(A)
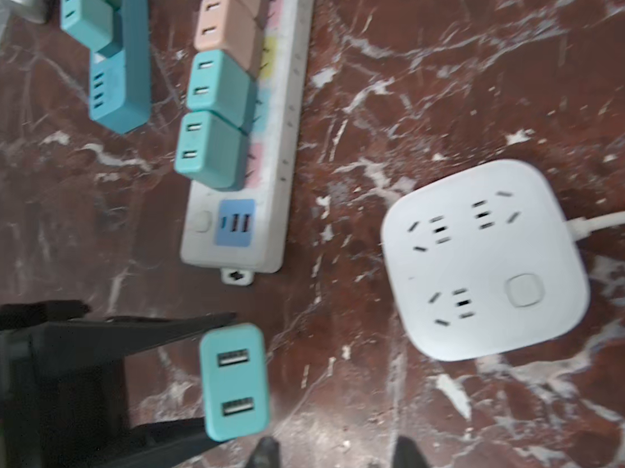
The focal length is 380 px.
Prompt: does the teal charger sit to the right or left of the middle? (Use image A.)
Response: left

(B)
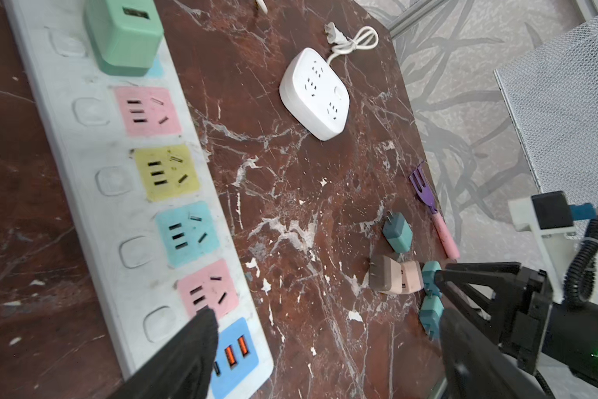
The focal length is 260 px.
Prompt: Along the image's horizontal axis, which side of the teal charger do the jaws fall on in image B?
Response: left

